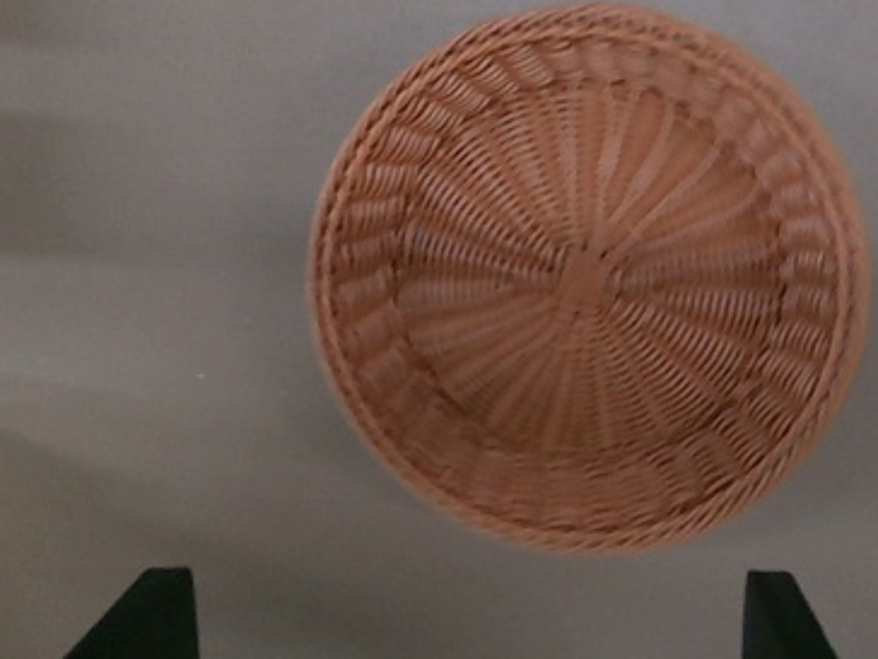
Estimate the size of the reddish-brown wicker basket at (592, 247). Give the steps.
Physical size ≈ 29.1 cm
Edge pixels: (309, 277), (867, 277)
Size in the image = 867 − 309 = 558 px
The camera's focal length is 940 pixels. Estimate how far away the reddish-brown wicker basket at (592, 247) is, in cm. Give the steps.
Distance from the camera = focal length × physical size ÷ size in the image = 940 × 29.1 ÷ 558 = 49.0 cm
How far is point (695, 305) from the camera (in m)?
0.534
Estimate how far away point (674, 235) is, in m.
0.527
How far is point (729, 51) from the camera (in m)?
0.458
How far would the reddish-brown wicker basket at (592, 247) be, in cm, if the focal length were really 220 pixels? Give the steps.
Distance from the camera = focal length × physical size ÷ size in the image = 220 × 29.1 ÷ 558 = 11.5 cm
